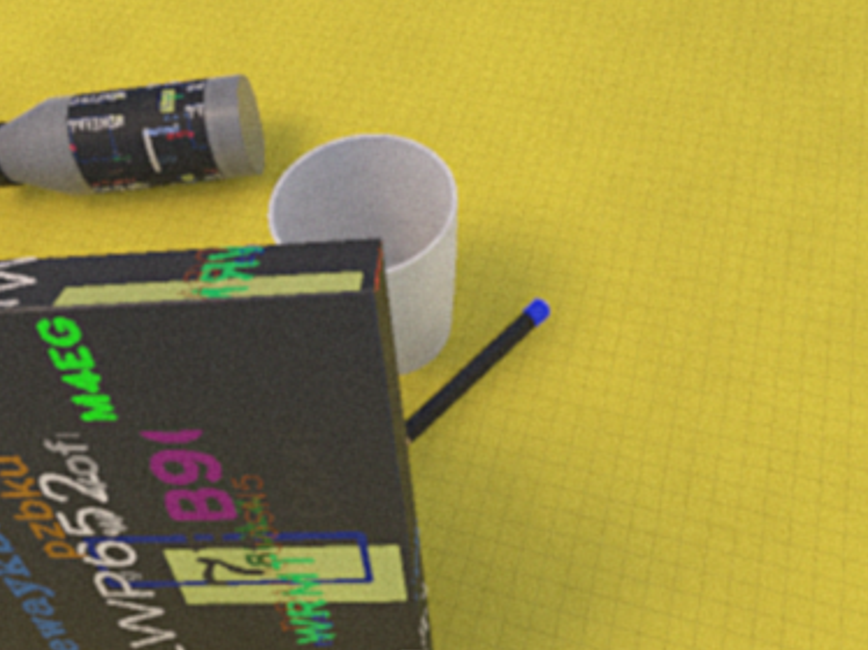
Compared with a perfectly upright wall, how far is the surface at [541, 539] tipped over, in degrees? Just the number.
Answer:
90
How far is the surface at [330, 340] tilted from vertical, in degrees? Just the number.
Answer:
22
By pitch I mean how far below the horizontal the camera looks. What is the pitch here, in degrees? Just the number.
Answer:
56
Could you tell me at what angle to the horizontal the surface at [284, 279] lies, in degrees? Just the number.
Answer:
22
